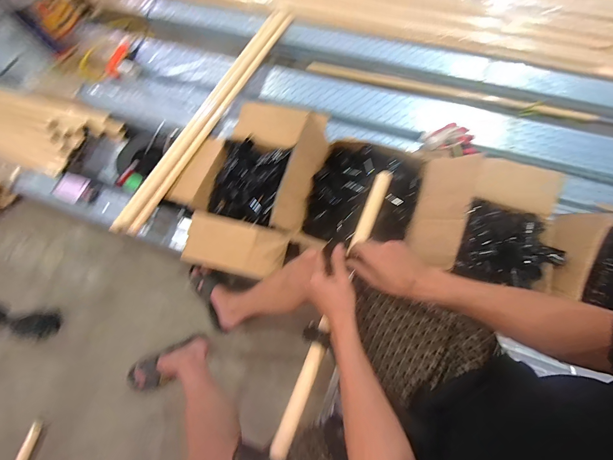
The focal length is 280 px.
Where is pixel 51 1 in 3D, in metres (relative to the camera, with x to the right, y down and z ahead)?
(-1.233, -1.108, 1.355)

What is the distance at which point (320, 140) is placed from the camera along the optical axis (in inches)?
30.64

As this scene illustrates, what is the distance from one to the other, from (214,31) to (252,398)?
1.557m

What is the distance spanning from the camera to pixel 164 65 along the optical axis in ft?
4.038

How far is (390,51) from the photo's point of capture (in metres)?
1.218

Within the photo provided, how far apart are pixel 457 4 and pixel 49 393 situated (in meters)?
2.223

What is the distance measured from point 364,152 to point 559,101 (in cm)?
93.9

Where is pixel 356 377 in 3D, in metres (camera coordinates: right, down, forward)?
(0.072, 0.209, 0.398)

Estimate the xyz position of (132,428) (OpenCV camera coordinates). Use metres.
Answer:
(-0.572, 0.649, 0.917)

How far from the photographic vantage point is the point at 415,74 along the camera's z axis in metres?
1.237

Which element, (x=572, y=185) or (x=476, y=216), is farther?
(x=572, y=185)

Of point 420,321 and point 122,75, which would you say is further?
point 122,75

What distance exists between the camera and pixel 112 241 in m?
1.063

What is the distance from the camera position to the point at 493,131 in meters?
1.078

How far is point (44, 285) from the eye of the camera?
0.971m

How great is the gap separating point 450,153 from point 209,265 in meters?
0.888

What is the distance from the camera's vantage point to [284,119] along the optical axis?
90.2 cm

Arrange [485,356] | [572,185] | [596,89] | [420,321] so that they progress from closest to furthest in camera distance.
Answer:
1. [485,356]
2. [420,321]
3. [572,185]
4. [596,89]

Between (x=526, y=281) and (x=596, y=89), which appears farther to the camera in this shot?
(x=596, y=89)

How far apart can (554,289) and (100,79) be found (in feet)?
5.983

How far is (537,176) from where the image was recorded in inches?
32.62

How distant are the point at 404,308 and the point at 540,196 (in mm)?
648

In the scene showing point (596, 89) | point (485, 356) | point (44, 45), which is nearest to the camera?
point (485, 356)
